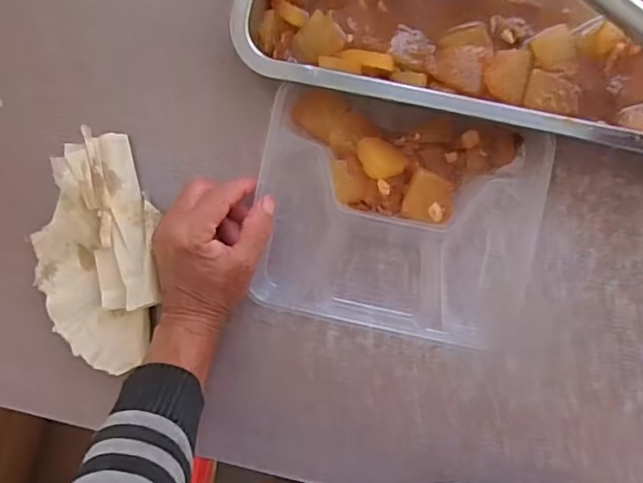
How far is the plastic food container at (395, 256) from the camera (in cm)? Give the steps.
Edge pixels: (256, 192), (536, 246)
Actual span ≈ 22.0 cm
Span in the image = √((536 − 256)² + (246 − 192)²) = 285 px
Focal length ≈ 570 px
Distance = focal length × actual span / span in the image = 570 × 22.0 / 285 = 44.0 cm
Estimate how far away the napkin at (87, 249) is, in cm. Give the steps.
Edge pixels: (109, 133), (99, 370)
Actual span ≈ 19.1 cm
Span in the image = √((109 − 99)² + (370 − 133)²) = 237 px
Distance = focal length × actual span / span in the image = 570 × 19.1 / 237 = 45.9 cm
